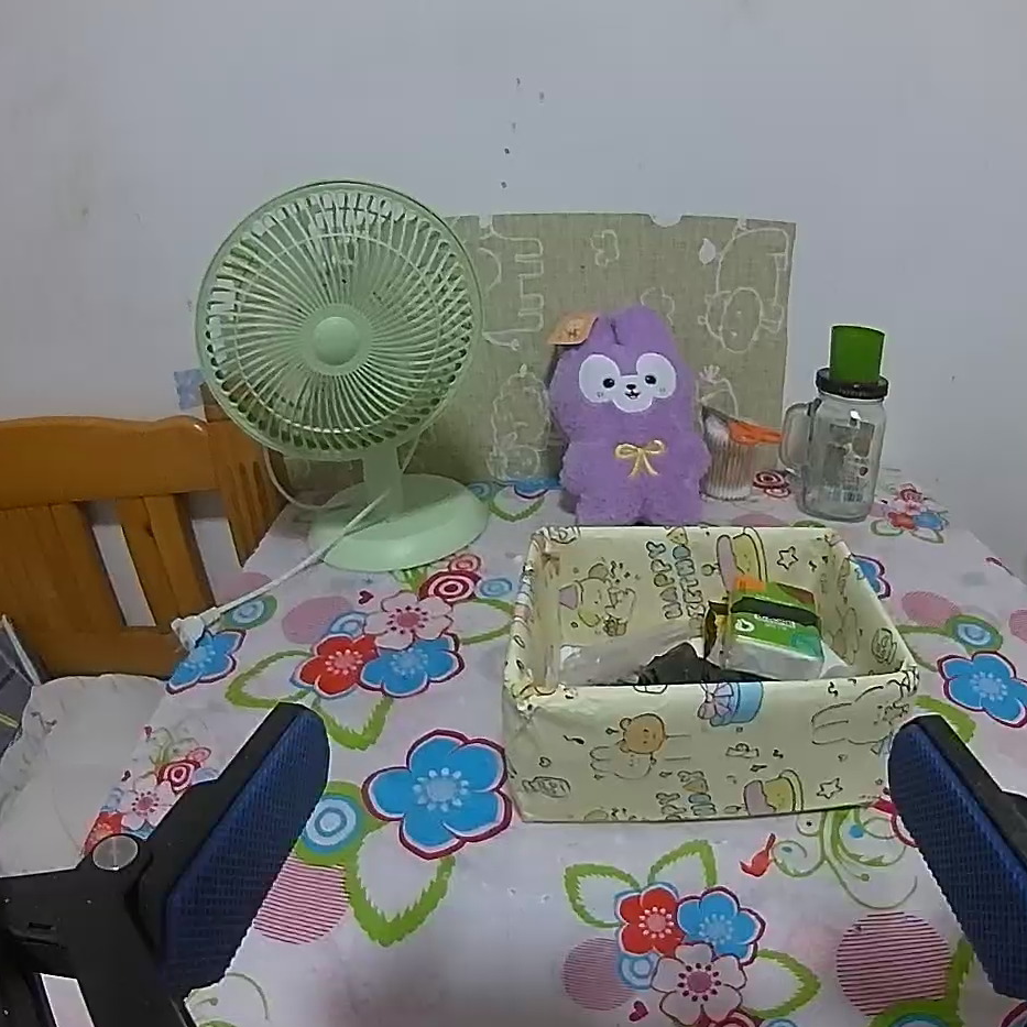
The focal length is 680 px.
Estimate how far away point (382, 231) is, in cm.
42.3
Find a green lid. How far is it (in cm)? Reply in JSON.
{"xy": [855, 354], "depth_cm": 58.4}
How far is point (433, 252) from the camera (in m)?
0.442
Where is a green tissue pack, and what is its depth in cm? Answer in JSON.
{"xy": [771, 629], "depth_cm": 35.1}
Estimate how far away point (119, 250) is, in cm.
56.4
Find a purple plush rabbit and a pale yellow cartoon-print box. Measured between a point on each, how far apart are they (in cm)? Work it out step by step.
Purple plush rabbit: pixel (627, 419), depth ≈ 60.5 cm
Pale yellow cartoon-print box: pixel (708, 761), depth ≈ 29.9 cm
Difference in the image plane ≈ 20.2 cm
Depth difference = 60.5 - 29.9 = 30.6 cm
Distance = √(difference in the image plane² + depth difference²) = √(20.2² + 30.6²) = 36.7 cm
